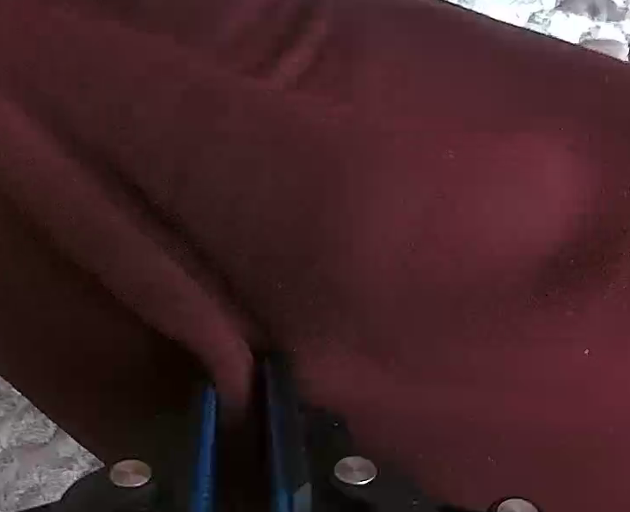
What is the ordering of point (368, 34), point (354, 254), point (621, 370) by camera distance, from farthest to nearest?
1. point (368, 34)
2. point (354, 254)
3. point (621, 370)

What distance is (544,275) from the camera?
0.113 metres

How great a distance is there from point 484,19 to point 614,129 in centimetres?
5.5

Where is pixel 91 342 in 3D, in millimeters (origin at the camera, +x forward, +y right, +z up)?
(139, -63, -25)

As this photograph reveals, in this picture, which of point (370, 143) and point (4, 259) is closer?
point (370, 143)

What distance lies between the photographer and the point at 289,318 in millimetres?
126

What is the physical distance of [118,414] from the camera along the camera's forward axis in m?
0.128

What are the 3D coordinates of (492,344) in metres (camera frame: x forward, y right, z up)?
(0.110, 0.039, -0.019)

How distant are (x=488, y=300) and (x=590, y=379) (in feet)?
0.098

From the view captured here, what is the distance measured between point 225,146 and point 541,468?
117mm

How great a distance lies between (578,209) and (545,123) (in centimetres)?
2.5

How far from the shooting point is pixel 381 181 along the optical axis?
0.424ft

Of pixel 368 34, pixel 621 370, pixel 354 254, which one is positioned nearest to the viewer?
pixel 621 370

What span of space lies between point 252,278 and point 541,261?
2.80 inches

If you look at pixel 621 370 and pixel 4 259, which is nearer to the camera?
pixel 621 370

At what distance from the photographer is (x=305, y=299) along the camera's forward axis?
0.414ft

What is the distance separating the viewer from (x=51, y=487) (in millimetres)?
131

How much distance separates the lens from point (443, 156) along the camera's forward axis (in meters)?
0.128

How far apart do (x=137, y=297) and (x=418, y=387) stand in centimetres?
7.8

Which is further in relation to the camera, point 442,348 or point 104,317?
point 104,317

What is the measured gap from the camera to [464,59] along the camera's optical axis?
0.460ft

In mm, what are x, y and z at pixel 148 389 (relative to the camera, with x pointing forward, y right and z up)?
(128, -42, -35)

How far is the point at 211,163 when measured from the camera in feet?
0.482
